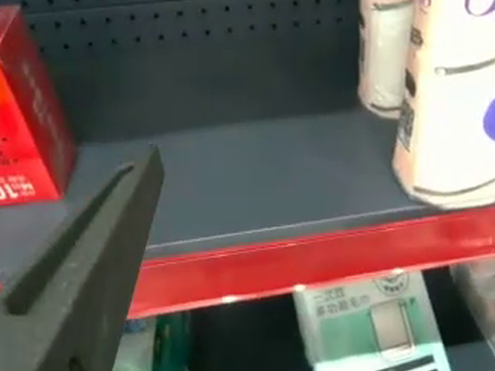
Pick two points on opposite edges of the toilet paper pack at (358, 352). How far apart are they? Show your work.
True size ~ 16.8 cm
Endpoints: (313, 365), (436, 330)
Size in the image = sqrt((436 - 313)**2 + (365 - 330)**2) = 128 px
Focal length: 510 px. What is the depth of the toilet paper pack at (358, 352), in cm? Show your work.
Distance from the camera = focal length * true size / size in the image = 510 * 16.8 / 128 = 66.9 cm
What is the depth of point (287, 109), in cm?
45.6
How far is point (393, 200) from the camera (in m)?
0.367
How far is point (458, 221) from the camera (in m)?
0.367
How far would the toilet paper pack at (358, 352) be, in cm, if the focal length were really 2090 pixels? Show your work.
Distance from the camera = focal length * true size / size in the image = 2090 * 16.8 / 128 = 274.3 cm
